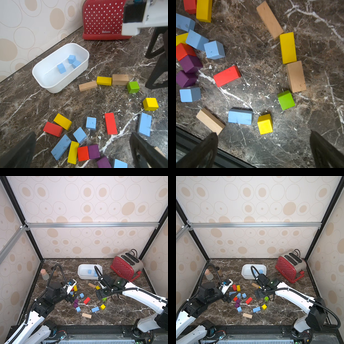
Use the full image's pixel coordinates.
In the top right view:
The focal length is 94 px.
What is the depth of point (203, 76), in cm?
24.9
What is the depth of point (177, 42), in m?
0.232
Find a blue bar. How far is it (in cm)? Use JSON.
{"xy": [240, 116], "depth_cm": 23.6}
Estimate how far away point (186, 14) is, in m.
0.237
